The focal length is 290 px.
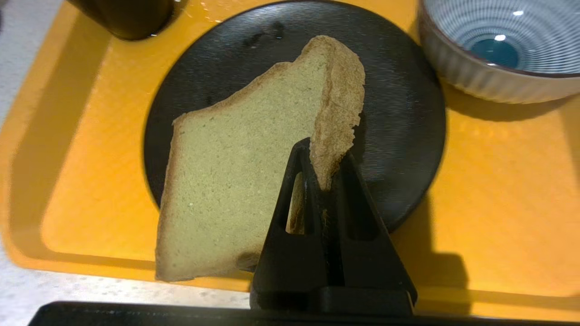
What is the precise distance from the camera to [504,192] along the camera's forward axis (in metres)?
0.169

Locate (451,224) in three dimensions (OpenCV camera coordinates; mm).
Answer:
(92, 35, 167)

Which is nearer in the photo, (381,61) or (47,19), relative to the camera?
(381,61)

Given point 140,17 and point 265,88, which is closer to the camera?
point 265,88

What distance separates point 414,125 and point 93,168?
225 millimetres

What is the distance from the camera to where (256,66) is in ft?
0.689

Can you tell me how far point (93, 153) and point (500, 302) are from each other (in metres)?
0.277

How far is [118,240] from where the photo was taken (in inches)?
7.53

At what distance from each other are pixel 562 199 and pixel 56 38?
37.4 centimetres

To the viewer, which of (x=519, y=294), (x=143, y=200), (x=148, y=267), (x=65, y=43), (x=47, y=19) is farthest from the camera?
(x=47, y=19)

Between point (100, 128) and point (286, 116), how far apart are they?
166 millimetres

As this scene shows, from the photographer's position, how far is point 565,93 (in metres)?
0.143

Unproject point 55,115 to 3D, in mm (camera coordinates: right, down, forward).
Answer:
(-186, -38, 227)

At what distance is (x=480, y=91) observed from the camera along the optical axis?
156mm

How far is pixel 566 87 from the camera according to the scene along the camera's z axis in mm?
136

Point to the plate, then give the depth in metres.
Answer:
(398, 113), 0.176 metres

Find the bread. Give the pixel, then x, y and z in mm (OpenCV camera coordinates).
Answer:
[245,172], at (-24, 5, 153)

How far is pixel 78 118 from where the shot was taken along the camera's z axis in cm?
23.4

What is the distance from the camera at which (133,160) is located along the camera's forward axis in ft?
0.694
